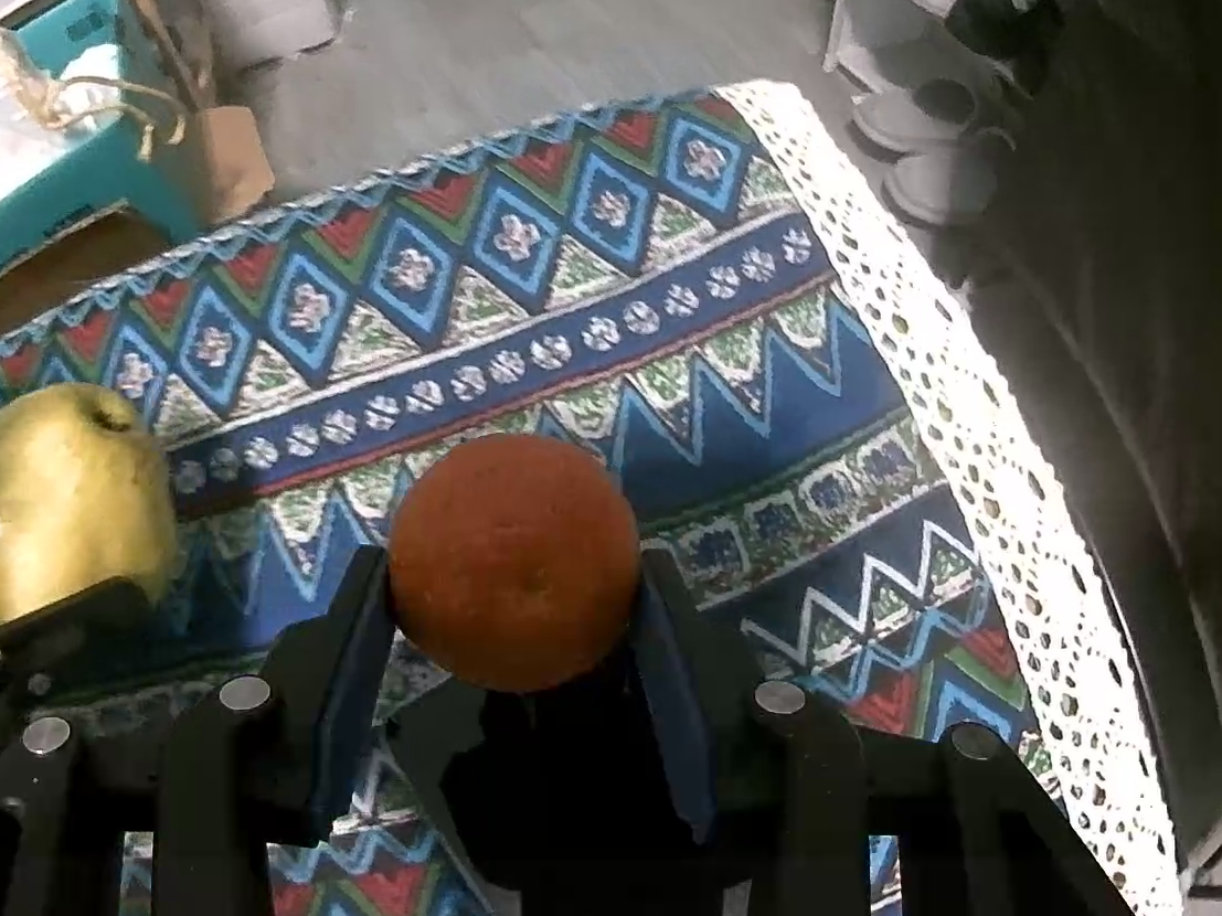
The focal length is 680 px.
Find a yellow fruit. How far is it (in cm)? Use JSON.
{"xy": [52, 502], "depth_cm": 12.8}
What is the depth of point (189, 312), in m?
0.223
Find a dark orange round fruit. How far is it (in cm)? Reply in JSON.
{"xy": [512, 552], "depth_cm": 10.1}
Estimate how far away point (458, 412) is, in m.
0.213
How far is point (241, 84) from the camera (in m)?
0.956
